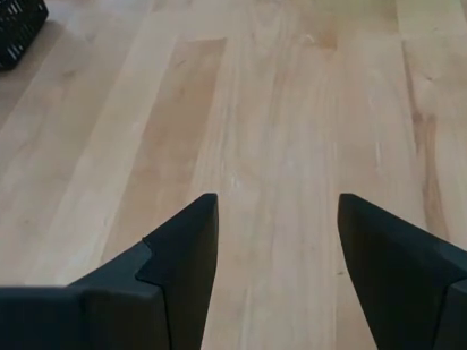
Does the black basket seen at x=6, y=8 appear on the left or right relative to the tool tip? Use a full sentence. Measured against the claw, the black basket seen at x=6, y=8 lies left.
The black basket seen at x=6, y=8 — how far ahead of the fingertips along the approach axis? Use a full sentence. The remaining forward travel before the fingers are even with the black basket seen at x=6, y=8 is 10.6 inches.
